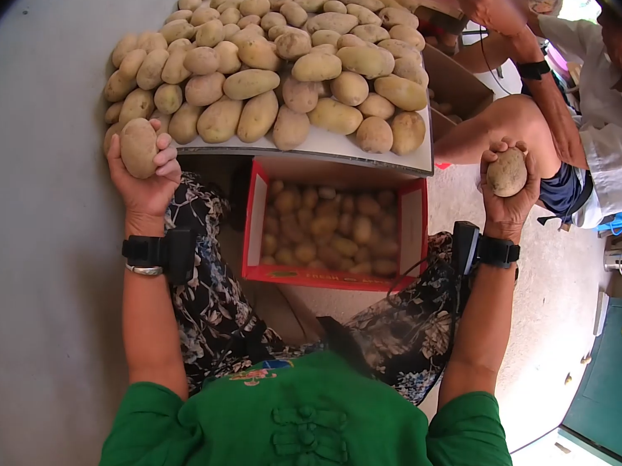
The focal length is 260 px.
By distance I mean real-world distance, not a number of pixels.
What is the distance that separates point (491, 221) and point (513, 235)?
0.04 meters

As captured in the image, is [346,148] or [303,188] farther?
[303,188]

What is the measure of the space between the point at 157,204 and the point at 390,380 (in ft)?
1.34

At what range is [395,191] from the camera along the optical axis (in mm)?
673

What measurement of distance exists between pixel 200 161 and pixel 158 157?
49.4 centimetres

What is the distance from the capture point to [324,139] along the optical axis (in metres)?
0.38

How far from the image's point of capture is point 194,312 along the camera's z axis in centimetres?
32.1

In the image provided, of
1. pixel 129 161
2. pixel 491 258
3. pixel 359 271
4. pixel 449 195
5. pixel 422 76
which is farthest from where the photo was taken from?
pixel 449 195

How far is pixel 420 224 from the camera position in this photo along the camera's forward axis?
0.54 m

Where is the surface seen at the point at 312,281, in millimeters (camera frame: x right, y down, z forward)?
(3, 99, 517)

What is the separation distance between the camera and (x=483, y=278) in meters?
0.28

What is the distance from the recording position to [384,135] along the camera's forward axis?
1.129ft

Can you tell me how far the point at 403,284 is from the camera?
1.522 ft

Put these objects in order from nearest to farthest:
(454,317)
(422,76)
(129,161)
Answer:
(129,161)
(454,317)
(422,76)

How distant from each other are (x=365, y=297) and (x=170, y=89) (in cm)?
71.2

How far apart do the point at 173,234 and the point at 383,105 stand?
0.35 metres

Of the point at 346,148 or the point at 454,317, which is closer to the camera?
the point at 454,317

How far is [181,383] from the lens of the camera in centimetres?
24.1

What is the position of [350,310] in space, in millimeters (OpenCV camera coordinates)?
(118, 231, 741)

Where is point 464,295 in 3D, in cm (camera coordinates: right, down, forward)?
(22.3, 8.6, 31.7)

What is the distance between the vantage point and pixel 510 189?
0.23 m

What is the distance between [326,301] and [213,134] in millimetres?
566

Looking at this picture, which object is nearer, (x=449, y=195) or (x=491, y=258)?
(x=491, y=258)
